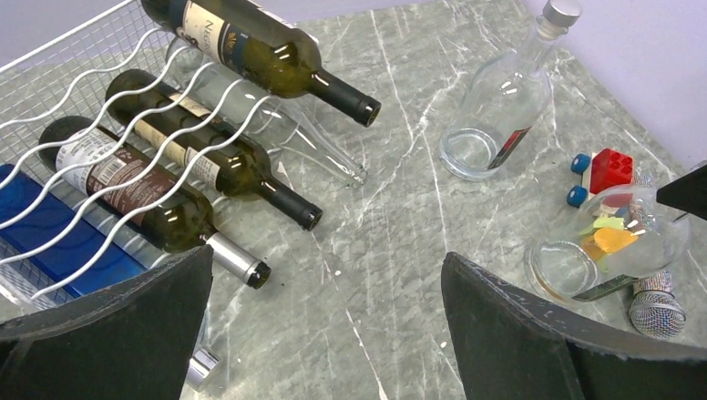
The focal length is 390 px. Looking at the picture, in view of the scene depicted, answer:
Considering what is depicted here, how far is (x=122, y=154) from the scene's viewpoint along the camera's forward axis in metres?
0.410

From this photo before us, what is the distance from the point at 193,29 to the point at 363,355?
0.392 m

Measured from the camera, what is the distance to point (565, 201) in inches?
22.38

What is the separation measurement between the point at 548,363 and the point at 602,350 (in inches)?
0.63

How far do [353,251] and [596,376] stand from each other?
0.419 metres

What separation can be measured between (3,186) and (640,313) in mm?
683

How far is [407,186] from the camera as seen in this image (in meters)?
0.542

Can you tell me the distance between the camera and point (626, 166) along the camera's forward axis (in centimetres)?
52.5

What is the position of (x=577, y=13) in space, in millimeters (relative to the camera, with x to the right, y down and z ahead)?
(209, -175, 375)

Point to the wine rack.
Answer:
(52, 46)

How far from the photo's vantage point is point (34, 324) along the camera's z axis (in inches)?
2.82

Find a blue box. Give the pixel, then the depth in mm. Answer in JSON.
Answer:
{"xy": [40, 230], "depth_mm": 364}

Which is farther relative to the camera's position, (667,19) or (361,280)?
(667,19)

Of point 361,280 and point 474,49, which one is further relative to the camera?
point 474,49

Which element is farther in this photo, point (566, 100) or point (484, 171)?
point (566, 100)

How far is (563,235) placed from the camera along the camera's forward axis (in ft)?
1.525

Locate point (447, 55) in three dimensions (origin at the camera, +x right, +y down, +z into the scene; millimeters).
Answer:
(166, -255, 702)

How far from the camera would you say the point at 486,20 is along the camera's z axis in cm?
77.4

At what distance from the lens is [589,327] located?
0.082 metres
